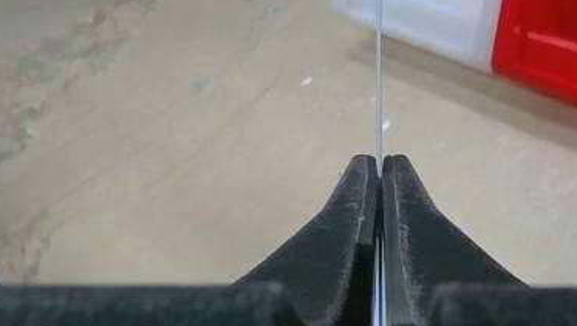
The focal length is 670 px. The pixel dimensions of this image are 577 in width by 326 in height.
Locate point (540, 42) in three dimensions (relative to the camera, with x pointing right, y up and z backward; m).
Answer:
(0.125, 0.059, -0.316)

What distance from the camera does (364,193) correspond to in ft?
0.381

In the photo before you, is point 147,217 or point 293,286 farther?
point 147,217

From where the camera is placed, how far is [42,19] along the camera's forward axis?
618mm

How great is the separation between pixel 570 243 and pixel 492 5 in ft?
0.408

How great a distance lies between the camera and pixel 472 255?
3.47 inches

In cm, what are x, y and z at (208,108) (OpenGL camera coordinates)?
(-5.3, 3.7, -46.4)

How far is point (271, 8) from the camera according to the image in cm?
49.0

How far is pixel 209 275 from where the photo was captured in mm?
390

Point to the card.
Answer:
(381, 50)

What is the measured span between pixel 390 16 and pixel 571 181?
141mm

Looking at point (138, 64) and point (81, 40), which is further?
point (81, 40)

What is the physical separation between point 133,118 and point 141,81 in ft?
0.112

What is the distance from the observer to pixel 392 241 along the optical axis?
95 millimetres

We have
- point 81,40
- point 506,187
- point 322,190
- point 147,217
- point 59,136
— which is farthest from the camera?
point 81,40

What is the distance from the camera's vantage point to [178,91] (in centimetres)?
48.6

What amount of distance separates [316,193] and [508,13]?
0.146 m

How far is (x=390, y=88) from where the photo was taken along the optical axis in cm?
40.2
